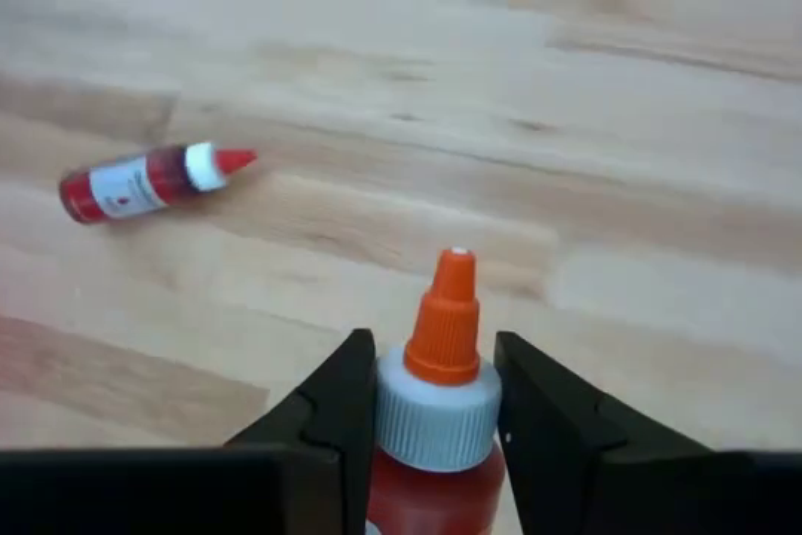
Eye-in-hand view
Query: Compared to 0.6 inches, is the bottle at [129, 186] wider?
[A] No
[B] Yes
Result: [B]
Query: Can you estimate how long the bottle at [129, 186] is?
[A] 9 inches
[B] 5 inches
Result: [B]
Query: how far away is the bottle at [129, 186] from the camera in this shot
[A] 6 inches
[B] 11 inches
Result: [B]
